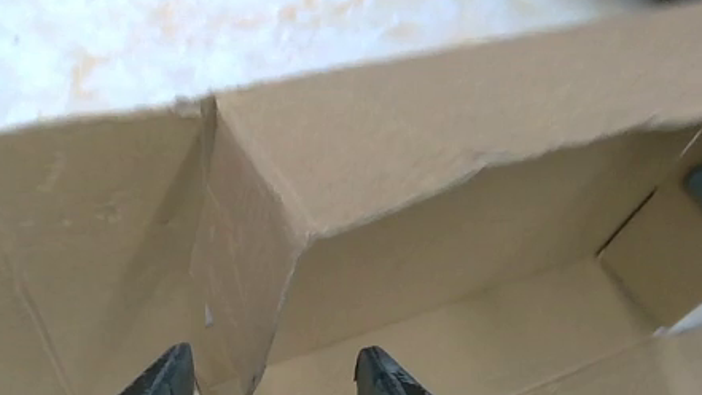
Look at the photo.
**I need the distance between the fingertips and the box seen at <473, 211>.
1. 16 cm
2. 57 cm
3. 37 cm
4. 25 cm**
1.

